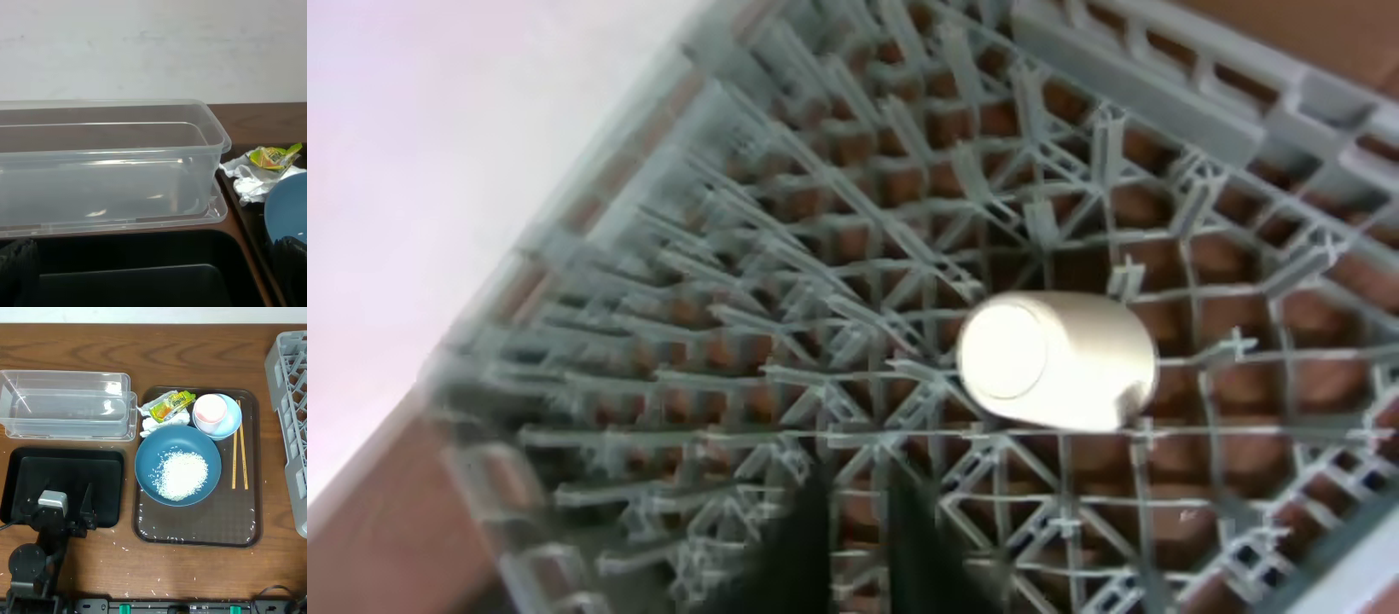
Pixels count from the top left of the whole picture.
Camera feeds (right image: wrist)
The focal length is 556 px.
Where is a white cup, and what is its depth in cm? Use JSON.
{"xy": [1055, 362], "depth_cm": 23.3}
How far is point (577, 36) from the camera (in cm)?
40.9
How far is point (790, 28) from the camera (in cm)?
42.5
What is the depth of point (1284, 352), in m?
0.28
